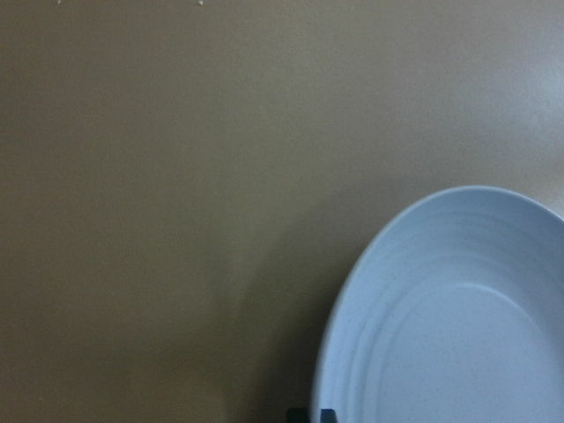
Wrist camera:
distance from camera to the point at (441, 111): 0.253 meters.
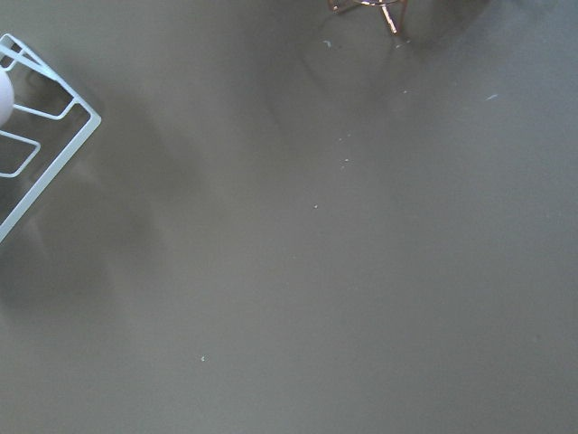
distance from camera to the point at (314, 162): 0.369 meters.
